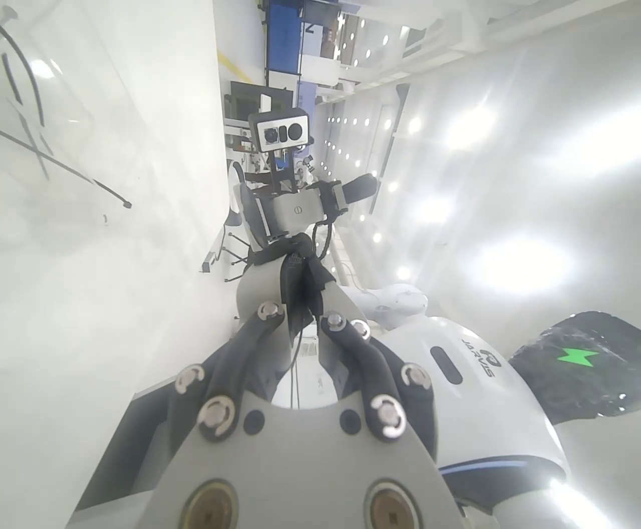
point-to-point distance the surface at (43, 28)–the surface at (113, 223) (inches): 6
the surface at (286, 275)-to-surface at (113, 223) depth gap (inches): 5
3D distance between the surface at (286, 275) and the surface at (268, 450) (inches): 3
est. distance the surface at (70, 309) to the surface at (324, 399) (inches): 14
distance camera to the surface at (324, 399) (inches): 15
